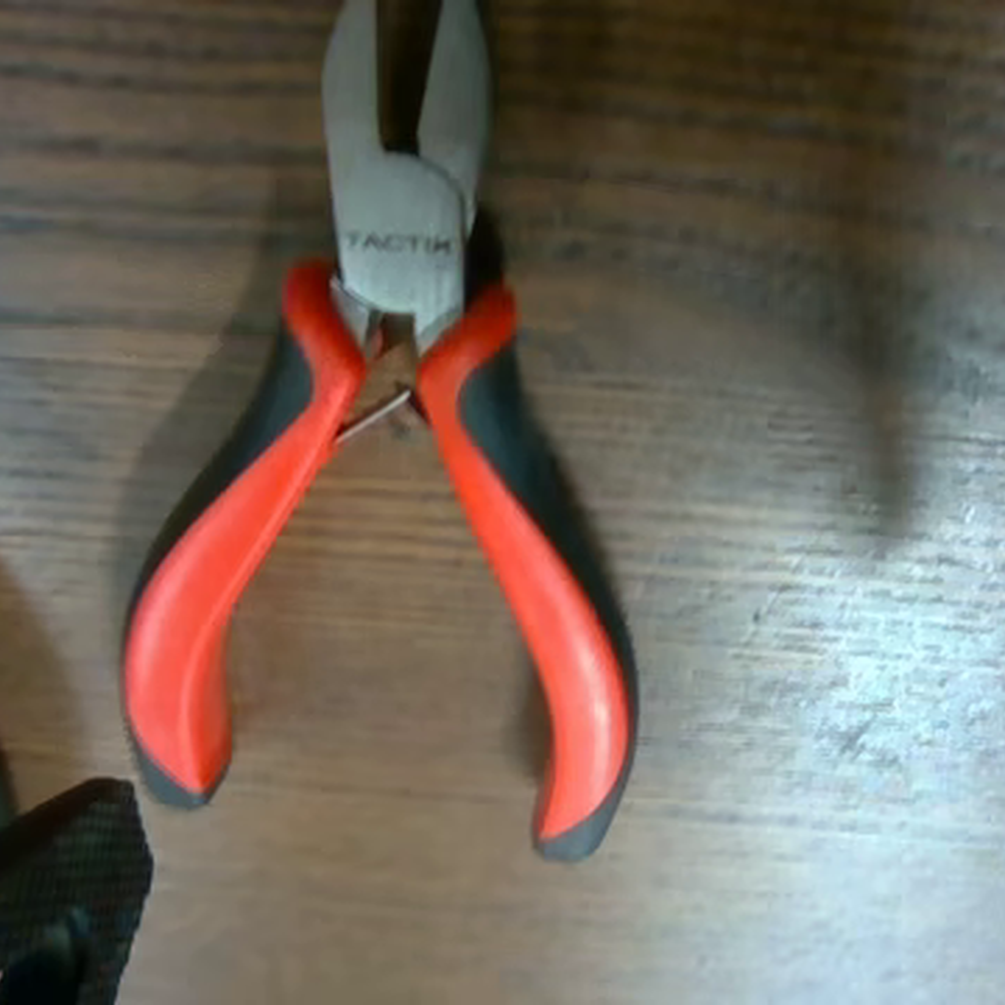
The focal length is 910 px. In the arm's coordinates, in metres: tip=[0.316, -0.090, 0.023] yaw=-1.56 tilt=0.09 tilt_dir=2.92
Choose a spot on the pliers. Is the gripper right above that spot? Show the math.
Pliers: pixel (406, 194)
Where the gripper would land: (584, 700)
Error right in the picture ≈ -0.017 m
Error up in the picture ≈ 0.059 m
Picture right, in the arm's axes = (cos(yaw), sin(yaw)) = (cos(-1.56), sin(-1.56)) = (0.011, -1.000)
Picture up, in the arm's axes = (-sin(yaw), cos(yaw)) = (1.000, 0.011)
Move = error right × picture right + error up × picture up = -0.017 × (0.011, -1.000) + 0.059 × (1.000, 0.011) = (0.059, 0.018) m
Goal = tip + move = (0.316, -0.090) + (0.059, 0.018) = (0.375, -0.072) m
Length of the move = √(0.059² + 0.018²) = 0.062 m
Lined up (within 0.02 m)? 0.062 ≥ 0.02, so no
